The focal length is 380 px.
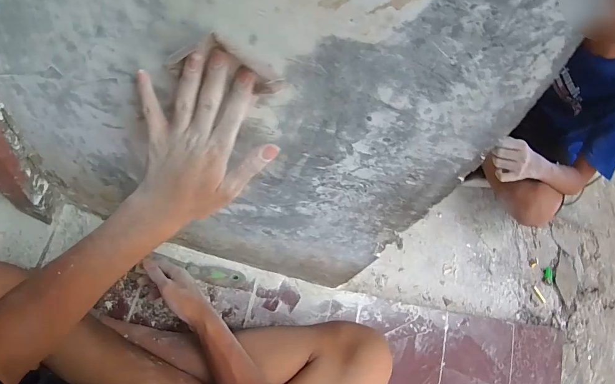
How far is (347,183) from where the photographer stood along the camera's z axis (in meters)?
0.404

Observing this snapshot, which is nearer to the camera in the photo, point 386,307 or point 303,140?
point 303,140

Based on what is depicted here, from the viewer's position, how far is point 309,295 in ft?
2.325

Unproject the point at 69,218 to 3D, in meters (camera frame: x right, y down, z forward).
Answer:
(-0.450, 0.057, 0.633)

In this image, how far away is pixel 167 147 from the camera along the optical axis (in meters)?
0.334

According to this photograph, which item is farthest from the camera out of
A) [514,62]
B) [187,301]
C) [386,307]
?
[386,307]

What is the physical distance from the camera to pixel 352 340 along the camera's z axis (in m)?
0.500

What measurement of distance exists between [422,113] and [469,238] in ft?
2.265

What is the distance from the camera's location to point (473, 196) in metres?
0.955

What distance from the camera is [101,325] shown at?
500 millimetres

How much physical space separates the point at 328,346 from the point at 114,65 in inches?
16.92

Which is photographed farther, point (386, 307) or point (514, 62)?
point (386, 307)

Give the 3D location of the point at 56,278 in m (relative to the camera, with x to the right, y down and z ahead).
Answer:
(-0.216, 0.080, 0.279)

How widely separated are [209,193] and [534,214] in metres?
0.710

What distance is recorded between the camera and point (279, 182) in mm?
423

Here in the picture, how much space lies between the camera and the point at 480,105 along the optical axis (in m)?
0.278

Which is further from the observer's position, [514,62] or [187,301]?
[187,301]

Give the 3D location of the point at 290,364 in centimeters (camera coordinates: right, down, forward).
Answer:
(-1.4, 22.5, 46.7)

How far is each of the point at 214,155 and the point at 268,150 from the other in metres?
0.048

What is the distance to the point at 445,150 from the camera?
332 mm

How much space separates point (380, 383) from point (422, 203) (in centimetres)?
25.7

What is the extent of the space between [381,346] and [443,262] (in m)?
0.407

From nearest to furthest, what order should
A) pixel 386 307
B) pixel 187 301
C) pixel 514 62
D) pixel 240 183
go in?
1. pixel 514 62
2. pixel 240 183
3. pixel 187 301
4. pixel 386 307
